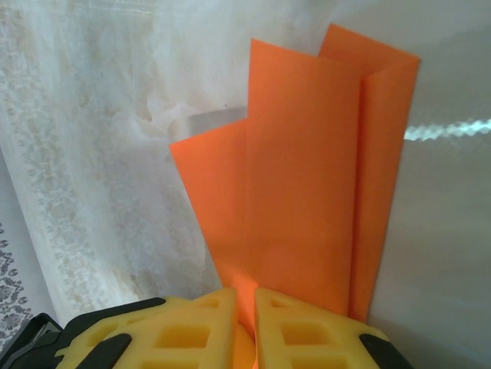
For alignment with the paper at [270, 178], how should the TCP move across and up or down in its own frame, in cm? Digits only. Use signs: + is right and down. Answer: 0.6, -3.9
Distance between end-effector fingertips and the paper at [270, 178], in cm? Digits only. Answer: 4.0
